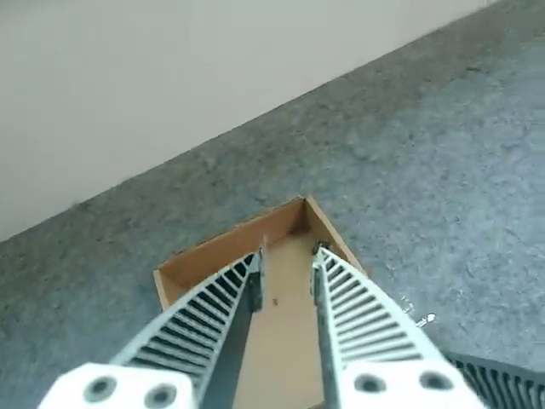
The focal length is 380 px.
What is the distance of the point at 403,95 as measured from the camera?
46.7cm

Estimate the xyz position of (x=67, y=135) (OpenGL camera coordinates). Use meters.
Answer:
(-0.210, 0.069, -0.398)

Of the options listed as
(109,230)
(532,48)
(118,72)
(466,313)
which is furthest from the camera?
(532,48)

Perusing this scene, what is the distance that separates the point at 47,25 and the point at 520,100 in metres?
0.483

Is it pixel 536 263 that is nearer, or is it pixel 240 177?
pixel 536 263

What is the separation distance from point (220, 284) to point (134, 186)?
367 mm

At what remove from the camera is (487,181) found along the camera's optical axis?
37.6cm

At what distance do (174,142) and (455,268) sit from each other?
0.329 metres

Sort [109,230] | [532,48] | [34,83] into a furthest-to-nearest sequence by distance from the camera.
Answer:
[532,48] → [109,230] → [34,83]

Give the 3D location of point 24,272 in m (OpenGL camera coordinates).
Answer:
(-0.258, -0.072, -0.403)

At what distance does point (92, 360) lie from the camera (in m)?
0.334

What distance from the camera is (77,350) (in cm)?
34.2

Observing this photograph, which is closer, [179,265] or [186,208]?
[179,265]

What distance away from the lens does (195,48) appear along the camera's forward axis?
400 mm

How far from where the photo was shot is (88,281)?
1.256 ft

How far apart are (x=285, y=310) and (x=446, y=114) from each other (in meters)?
0.287

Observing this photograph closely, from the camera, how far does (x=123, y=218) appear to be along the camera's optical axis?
425mm

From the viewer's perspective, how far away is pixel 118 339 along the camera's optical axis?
1.123ft

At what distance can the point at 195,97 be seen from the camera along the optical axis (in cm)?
43.6

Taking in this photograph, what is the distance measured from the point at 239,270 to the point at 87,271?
323mm

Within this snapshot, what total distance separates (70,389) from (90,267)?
0.353m

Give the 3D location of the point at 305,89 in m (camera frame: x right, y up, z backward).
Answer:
(0.044, 0.148, -0.502)

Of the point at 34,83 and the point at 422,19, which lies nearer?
the point at 34,83
